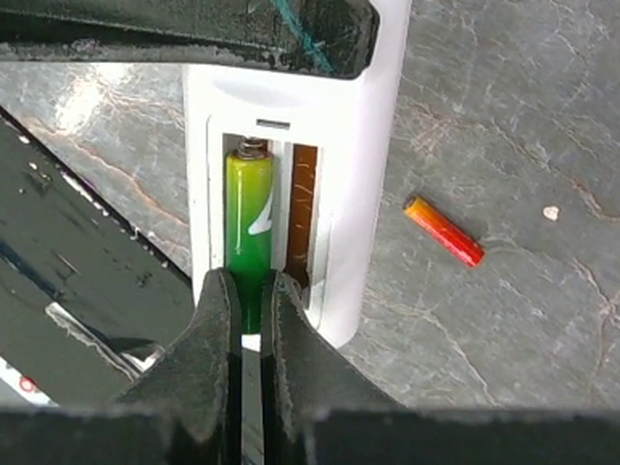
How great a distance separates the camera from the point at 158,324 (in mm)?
336

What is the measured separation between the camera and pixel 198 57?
0.350ft

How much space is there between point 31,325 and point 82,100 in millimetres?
132

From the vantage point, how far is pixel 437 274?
315 mm

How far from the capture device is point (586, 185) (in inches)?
11.56

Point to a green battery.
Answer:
(250, 221)

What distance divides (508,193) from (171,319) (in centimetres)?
18.1

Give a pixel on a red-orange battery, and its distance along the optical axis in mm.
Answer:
[443,230], 297 mm

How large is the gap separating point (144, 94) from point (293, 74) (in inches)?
7.71

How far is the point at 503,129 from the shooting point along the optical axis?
288 mm

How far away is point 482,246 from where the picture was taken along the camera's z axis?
1.009 feet

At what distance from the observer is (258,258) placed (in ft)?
0.457

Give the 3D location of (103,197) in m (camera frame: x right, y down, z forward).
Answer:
(-0.106, -0.018, 0.315)

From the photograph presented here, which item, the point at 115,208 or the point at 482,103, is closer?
the point at 482,103

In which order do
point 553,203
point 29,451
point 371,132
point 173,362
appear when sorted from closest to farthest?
point 29,451, point 173,362, point 371,132, point 553,203

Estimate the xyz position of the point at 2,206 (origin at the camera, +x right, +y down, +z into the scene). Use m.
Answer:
(-0.162, -0.013, 0.320)

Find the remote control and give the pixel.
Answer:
(371,61)

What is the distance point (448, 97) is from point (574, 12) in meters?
0.061

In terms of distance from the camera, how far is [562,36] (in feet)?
0.893

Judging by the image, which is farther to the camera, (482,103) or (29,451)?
(482,103)
